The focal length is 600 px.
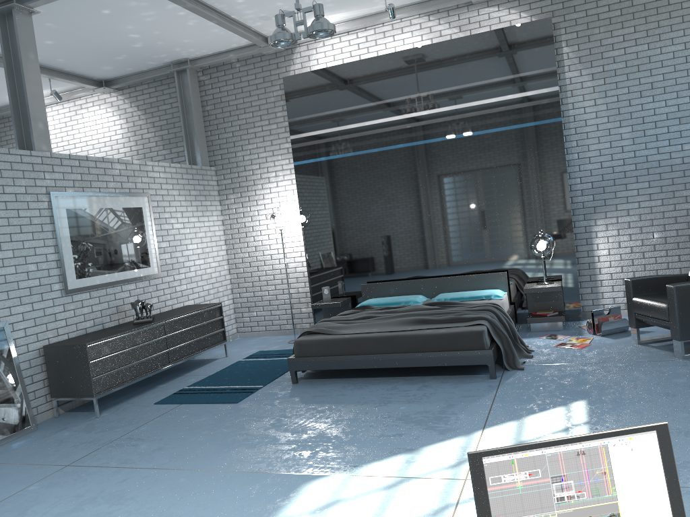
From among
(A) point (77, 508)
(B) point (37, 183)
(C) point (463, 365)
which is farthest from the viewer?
(B) point (37, 183)

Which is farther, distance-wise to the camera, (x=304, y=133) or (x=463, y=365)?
(x=304, y=133)

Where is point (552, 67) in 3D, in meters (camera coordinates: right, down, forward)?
(2.36, -2.18, 6.81)

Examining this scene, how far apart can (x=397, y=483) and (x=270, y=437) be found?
4.21ft

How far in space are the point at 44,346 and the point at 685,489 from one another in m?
5.11

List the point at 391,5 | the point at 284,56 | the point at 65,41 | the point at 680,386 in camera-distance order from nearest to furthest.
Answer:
the point at 680,386, the point at 391,5, the point at 65,41, the point at 284,56

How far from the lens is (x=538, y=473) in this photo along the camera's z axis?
42.6 inches

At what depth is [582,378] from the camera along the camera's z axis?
4.76m

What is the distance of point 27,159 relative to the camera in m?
5.58

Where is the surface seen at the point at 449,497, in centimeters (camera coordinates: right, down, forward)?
(53, 122, 305)

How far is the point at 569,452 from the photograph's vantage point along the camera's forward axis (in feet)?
3.58

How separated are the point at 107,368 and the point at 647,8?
22.2ft

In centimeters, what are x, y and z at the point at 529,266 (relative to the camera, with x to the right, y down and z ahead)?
(219, 10, 710)

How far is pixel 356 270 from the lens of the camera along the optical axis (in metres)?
7.85

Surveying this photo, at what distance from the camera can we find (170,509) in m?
3.30

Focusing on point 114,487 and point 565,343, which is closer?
point 114,487

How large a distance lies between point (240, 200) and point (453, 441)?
18.3 ft

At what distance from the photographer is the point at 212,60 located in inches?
322

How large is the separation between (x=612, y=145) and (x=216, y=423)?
17.2 ft

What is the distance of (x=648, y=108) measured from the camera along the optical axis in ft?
21.8

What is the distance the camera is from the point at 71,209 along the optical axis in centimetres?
601

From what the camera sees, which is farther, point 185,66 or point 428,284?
point 185,66

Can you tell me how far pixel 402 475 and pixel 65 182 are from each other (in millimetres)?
4531
